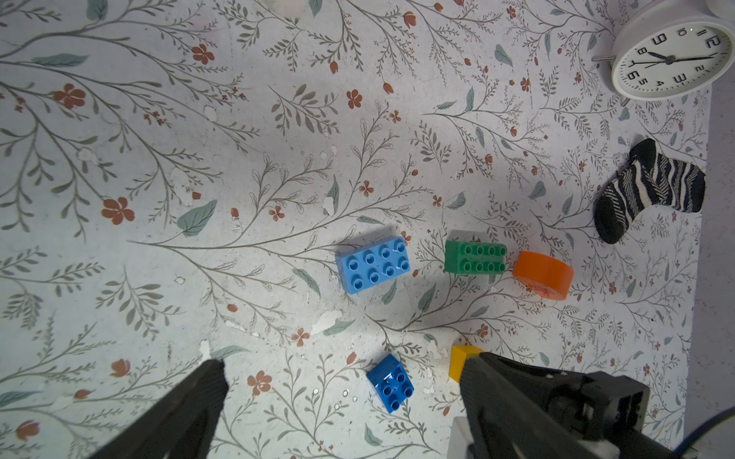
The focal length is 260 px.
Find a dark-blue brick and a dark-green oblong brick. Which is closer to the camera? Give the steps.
Dark-blue brick: at (389, 383), depth ≈ 23.4 cm
Dark-green oblong brick: at (475, 258), depth ≈ 26.6 cm
Depths: 23.4 < 26.6
Closer: dark-blue brick
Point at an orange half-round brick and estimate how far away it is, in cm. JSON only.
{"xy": [543, 274], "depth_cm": 29.2}
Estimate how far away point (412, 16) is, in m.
0.263
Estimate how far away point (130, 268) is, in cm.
18.6
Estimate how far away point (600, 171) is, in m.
0.363
